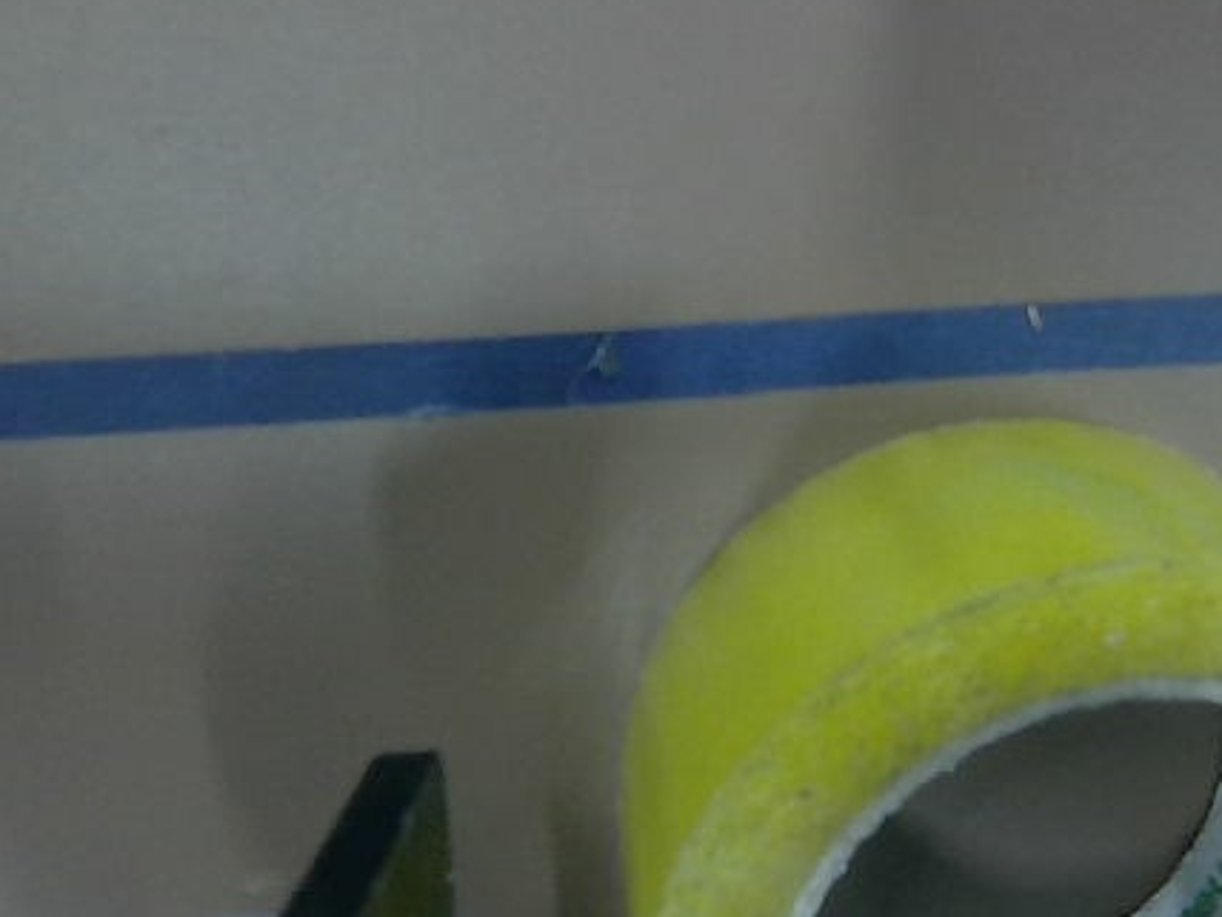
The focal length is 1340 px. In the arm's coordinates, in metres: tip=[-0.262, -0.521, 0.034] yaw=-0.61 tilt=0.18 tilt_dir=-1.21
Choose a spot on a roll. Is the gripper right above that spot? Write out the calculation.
Roll: pixel (969, 584)
Spot straight below the gripper: (844, 782)
Error right in the picture ≈ 0.013 m
Error up in the picture ≈ 0.027 m
Picture right, in the arm's axes = (cos(yaw), sin(yaw)) = (cos(-0.61), sin(-0.61)) = (0.820, -0.573)
Picture up, in the arm's axes = (-sin(yaw), cos(yaw)) = (0.573, 0.820)
Move = error right × picture right + error up × picture up = 0.013 × (0.820, -0.573) + 0.027 × (0.573, 0.820) = (0.026, 0.015) m
Goal = tip + move = (-0.262, -0.521) + (0.026, 0.015) = (-0.236, -0.506) m
Distance to move = √(0.026² + 0.015²) = 0.030 m
Lined up (within 0.02 m)? 0.030 ≥ 0.02, so no
